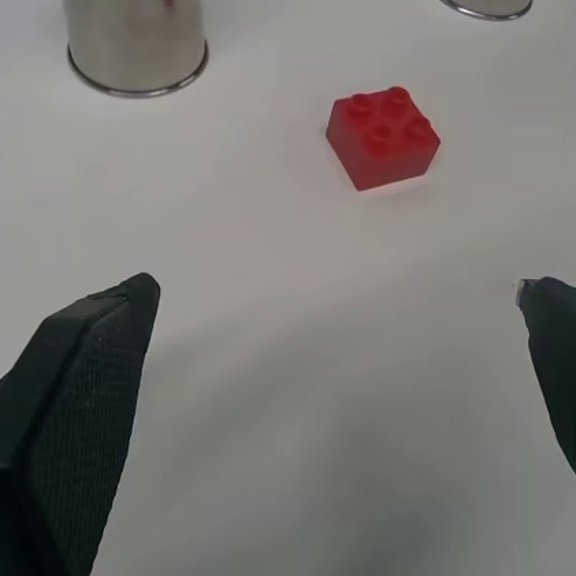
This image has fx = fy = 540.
7 cm of clearance, enough for the block? -> Yes
